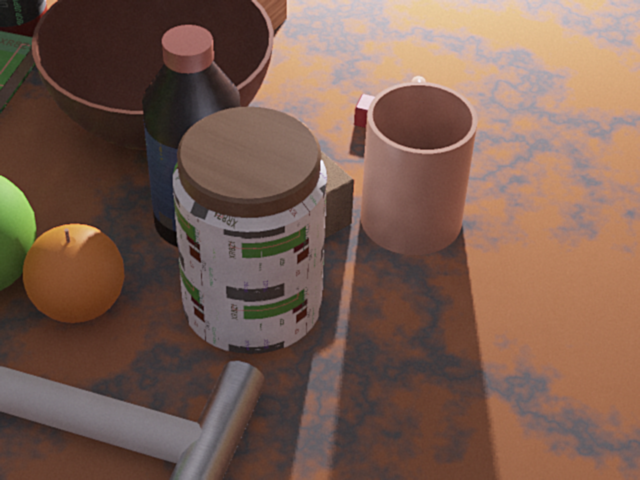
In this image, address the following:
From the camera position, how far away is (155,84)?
0.751 metres

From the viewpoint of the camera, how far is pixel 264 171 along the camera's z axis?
680mm

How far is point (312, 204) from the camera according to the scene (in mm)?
690

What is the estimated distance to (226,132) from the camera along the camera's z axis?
2.304ft

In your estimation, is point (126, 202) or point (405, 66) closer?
point (126, 202)

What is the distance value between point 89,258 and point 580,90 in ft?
1.365

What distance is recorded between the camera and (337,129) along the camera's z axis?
0.908 m

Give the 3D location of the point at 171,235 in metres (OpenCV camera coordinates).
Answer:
(-0.098, -0.003, 0.816)

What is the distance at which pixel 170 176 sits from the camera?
77.5cm

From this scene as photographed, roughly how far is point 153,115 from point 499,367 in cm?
26.2

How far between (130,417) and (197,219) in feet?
0.388

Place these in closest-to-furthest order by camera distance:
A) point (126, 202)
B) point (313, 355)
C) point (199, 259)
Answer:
point (199, 259), point (313, 355), point (126, 202)

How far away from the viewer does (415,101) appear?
0.812m

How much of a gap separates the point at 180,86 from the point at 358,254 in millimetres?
171

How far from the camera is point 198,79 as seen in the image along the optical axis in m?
0.738

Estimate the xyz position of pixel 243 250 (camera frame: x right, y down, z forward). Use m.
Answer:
(-0.043, 0.006, 0.687)

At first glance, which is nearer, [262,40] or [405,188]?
[405,188]
